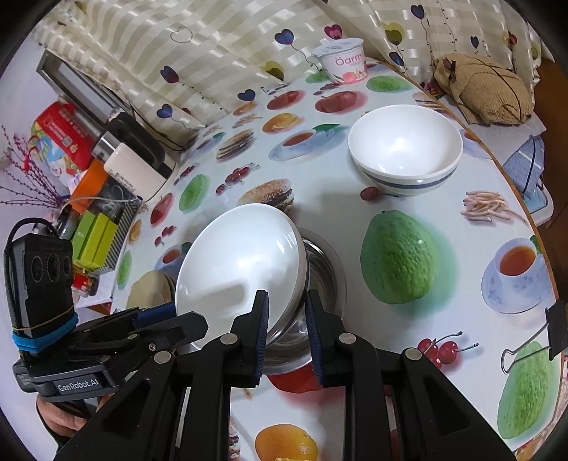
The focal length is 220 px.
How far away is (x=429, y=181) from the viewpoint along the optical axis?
0.135 m

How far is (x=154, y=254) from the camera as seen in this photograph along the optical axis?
14.87 inches

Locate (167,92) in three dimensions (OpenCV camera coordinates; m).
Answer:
(-0.334, -0.425, 0.452)

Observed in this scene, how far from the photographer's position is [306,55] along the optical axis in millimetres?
410

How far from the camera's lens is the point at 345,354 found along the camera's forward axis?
0.237 feet

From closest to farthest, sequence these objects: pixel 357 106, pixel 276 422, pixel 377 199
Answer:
pixel 276 422, pixel 377 199, pixel 357 106

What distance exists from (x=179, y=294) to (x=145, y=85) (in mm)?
625

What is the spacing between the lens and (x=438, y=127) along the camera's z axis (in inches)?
6.07

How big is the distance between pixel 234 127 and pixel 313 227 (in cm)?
39.3

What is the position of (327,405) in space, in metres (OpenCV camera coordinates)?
(0.037, 0.140, 0.145)

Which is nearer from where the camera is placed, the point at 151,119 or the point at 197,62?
the point at 197,62

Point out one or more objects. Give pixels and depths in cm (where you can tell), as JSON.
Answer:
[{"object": "round stainless-steel bowl", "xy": [325, 273], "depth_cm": 16.7}, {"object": "blue band", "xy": [411, 186]}]

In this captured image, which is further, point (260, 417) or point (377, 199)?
point (377, 199)

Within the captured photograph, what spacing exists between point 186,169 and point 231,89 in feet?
0.831

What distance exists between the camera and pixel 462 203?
16.1 centimetres

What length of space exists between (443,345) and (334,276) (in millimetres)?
111

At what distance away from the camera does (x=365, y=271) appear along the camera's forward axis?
18.7cm

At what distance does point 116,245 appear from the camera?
49.5 centimetres
